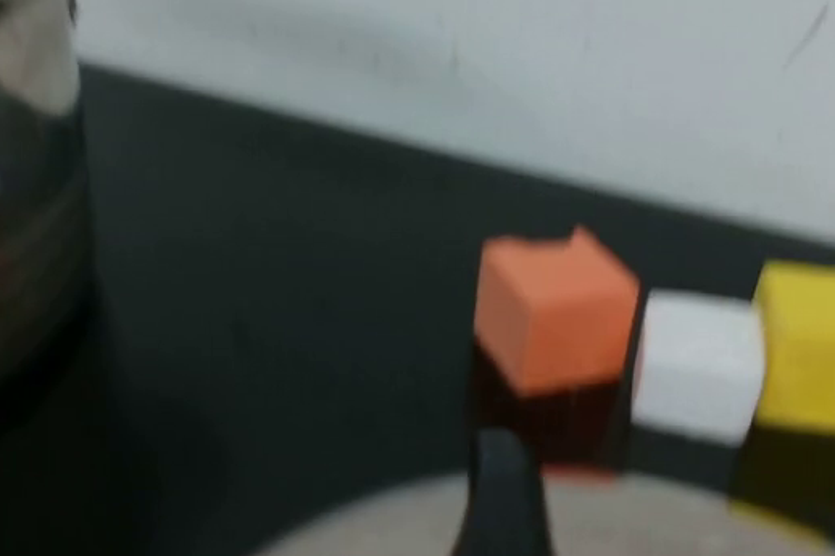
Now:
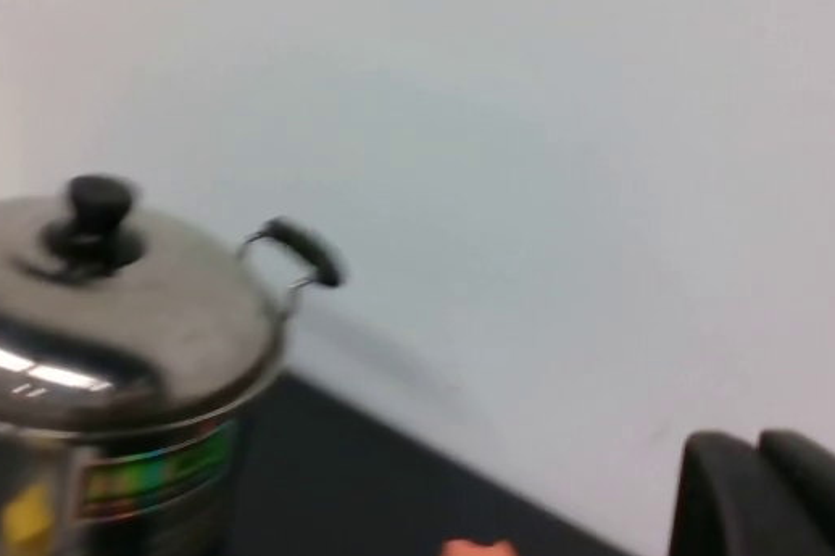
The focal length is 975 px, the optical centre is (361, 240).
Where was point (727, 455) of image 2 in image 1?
on the gripper
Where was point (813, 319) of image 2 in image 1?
out of view
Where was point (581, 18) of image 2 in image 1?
out of view
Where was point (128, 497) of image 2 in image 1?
out of view
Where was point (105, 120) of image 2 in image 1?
out of view
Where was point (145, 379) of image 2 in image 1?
out of view
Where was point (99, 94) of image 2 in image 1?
out of view
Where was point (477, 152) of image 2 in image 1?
out of view
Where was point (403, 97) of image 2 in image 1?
out of view
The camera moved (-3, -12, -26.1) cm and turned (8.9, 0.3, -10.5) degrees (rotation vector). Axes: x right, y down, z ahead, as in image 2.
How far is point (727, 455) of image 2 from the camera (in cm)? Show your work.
In image 1: it moves with the camera, so can't triangulate
Depth by eye ~ 10.6 cm
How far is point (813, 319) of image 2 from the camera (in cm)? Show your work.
In image 1: out of view, so can't triangulate
Depth by eye ~ 57.8 cm
